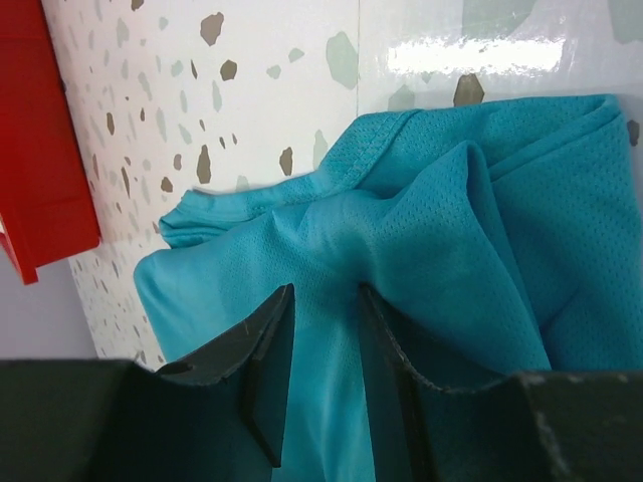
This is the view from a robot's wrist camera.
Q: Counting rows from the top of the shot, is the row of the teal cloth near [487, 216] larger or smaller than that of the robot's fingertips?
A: Smaller.
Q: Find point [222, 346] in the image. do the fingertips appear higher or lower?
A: Higher.
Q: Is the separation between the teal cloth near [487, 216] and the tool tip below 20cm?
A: Yep.
